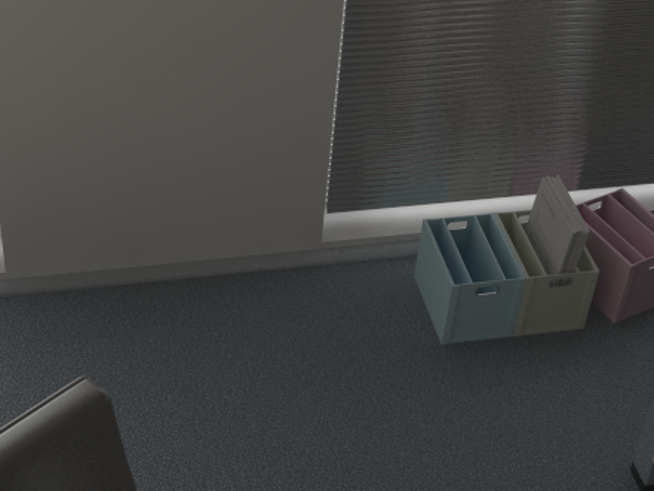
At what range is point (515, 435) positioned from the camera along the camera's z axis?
9.91 feet

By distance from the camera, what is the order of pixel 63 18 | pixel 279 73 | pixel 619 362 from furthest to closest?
pixel 619 362
pixel 279 73
pixel 63 18

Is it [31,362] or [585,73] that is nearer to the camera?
[31,362]

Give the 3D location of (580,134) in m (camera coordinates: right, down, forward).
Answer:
(0.66, -0.29, 3.44)

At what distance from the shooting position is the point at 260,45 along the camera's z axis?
9.67 feet

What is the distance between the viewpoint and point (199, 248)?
3312 mm

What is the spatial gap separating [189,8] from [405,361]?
99 cm

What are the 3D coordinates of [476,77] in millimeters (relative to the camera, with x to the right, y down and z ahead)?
(369, -414, 3242)

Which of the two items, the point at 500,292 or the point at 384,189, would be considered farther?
the point at 384,189

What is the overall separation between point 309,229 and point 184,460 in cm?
74

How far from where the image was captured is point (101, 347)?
313 centimetres

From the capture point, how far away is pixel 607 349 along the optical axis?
10.7 ft

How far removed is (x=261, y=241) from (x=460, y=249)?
507 millimetres

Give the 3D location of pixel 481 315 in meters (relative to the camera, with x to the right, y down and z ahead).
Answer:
(0.37, 0.17, 3.19)

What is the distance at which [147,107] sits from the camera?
118 inches

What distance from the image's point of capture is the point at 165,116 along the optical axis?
302cm

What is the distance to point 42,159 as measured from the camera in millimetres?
3020

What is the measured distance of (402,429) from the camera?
9.87 ft

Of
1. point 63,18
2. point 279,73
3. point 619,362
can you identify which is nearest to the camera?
point 63,18

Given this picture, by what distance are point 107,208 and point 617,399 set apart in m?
1.29

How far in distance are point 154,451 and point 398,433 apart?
548 mm

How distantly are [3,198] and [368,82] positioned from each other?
91 centimetres
